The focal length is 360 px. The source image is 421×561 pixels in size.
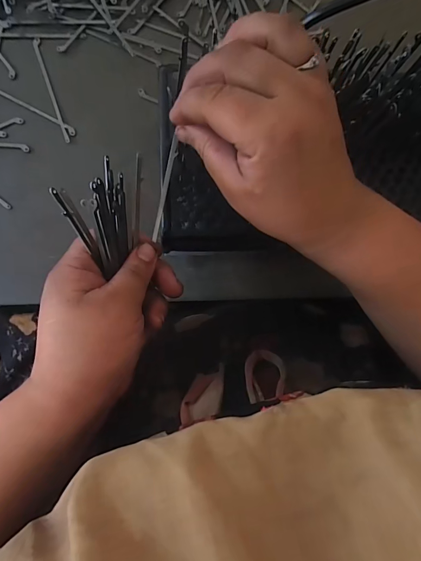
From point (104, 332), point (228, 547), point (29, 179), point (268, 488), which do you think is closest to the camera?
point (228, 547)

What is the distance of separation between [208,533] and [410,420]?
95 mm

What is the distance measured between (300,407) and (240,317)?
16.9 centimetres

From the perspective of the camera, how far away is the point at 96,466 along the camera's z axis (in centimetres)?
14.5

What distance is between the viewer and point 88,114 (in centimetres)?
35.7

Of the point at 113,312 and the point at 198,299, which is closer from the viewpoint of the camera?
the point at 113,312

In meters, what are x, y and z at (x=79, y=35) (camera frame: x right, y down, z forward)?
(-0.132, -0.246, 0.360)

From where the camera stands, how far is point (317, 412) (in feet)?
0.536

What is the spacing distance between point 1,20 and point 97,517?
17.24 inches

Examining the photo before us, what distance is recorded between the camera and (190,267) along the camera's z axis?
0.348m

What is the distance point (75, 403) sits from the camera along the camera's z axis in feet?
0.677

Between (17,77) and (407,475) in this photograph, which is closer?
(407,475)

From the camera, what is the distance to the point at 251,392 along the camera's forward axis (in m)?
0.239

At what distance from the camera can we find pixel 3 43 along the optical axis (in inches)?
13.82

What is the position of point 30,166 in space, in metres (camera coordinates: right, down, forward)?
(-0.175, -0.111, 0.349)

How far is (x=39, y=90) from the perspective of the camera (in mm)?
354

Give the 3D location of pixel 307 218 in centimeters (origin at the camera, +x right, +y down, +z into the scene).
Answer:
(5.6, -3.6, 20.8)

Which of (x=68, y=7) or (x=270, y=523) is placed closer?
(x=270, y=523)

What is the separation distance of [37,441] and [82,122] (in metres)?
0.294

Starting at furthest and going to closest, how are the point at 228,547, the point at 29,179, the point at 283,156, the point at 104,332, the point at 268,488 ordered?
the point at 29,179
the point at 104,332
the point at 283,156
the point at 268,488
the point at 228,547

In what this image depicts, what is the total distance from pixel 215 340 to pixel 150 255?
0.097 m

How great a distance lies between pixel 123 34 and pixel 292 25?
0.245m

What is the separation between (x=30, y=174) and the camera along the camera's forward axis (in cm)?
34.9
